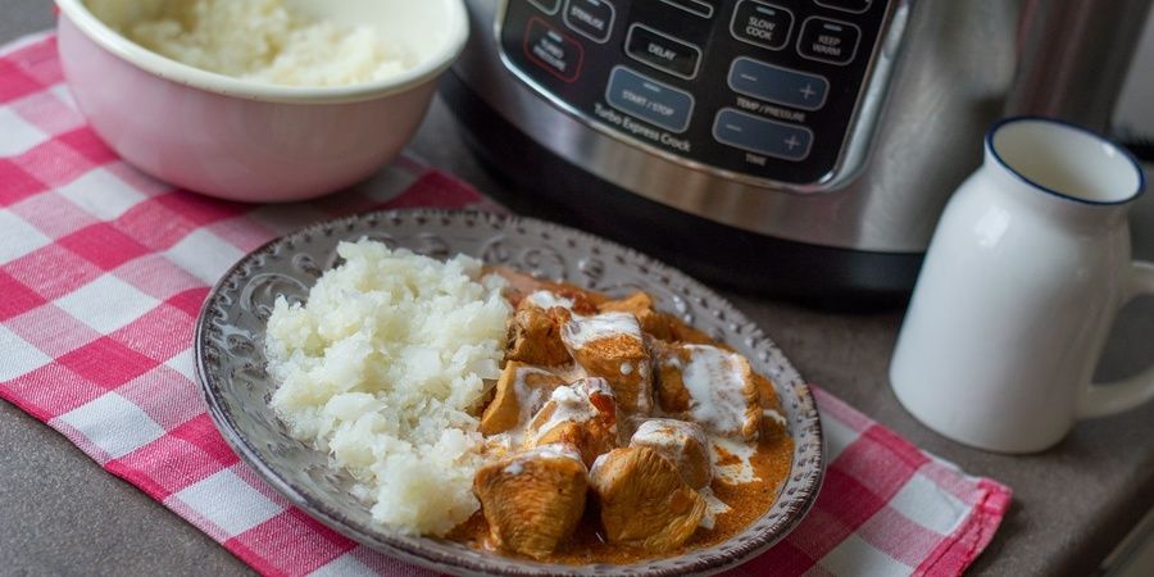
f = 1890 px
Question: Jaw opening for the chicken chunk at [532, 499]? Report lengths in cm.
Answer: 3.7

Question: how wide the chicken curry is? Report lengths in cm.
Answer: 11.7

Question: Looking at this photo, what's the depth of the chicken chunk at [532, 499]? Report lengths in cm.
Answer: 66.7

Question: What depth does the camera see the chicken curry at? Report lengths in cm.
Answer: 72.1

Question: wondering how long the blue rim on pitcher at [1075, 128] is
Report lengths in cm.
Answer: 6.7

